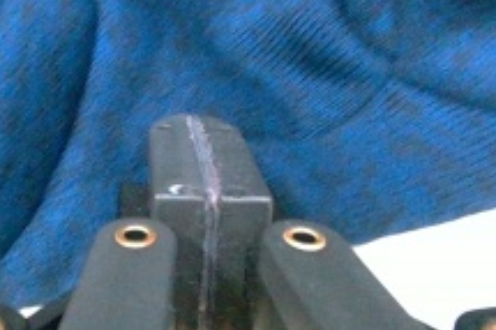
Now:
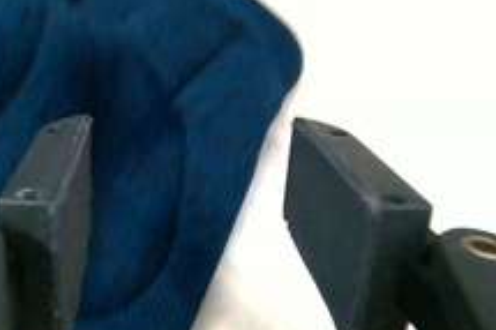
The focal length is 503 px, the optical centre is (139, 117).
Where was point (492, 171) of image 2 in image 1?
out of view
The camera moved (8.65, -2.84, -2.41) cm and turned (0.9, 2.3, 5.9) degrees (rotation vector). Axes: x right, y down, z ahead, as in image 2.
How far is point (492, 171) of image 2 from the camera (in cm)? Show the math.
Match in image 1: out of view, so can't triangulate
Estimated depth ~ 16.2 cm
